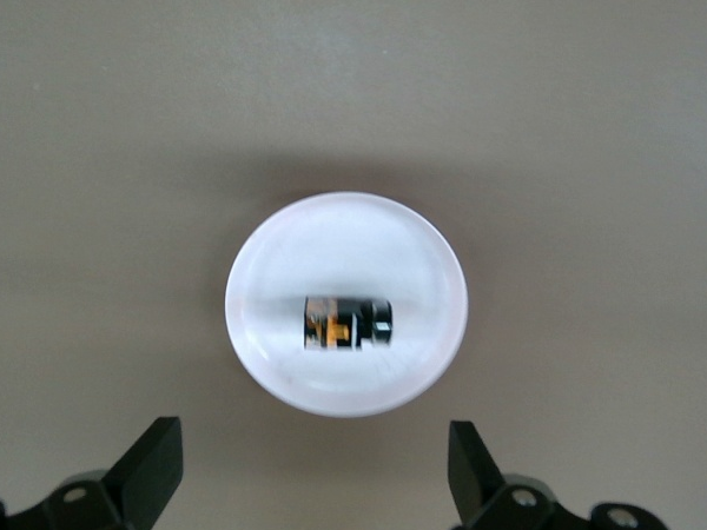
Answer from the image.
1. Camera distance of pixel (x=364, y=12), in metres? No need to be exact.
Pixel (x=364, y=12) sits about 0.30 m away.
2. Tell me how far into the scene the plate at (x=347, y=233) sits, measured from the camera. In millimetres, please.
About 347 mm from the camera.
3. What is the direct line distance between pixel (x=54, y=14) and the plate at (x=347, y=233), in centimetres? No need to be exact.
About 24 cm.
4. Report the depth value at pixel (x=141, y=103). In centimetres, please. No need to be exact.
Its depth is about 32 cm.
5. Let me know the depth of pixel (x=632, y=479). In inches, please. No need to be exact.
Somewhere near 17 in.
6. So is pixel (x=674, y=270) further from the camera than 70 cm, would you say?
Nope
